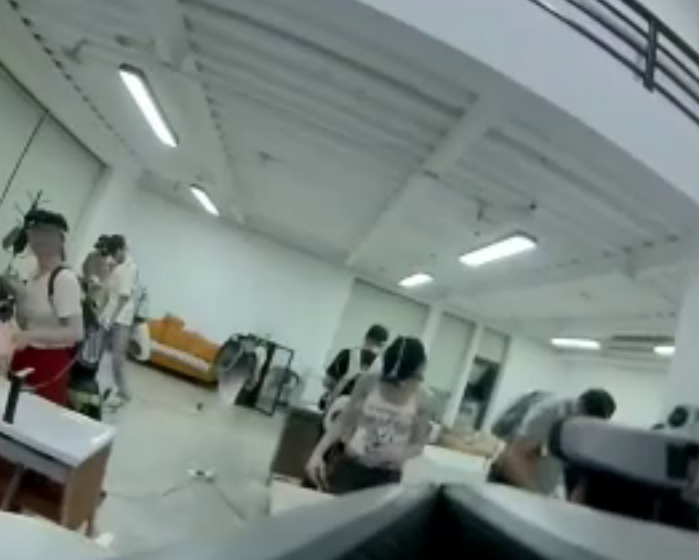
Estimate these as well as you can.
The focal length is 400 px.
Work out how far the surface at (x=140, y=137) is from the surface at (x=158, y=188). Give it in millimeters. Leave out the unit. 1059
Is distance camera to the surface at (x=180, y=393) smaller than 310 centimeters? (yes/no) no
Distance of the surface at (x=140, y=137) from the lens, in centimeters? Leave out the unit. 487.8
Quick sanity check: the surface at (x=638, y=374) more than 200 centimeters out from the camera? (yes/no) yes
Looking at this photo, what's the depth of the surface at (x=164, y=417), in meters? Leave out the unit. 4.141
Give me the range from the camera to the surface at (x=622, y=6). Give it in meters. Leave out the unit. 1.909
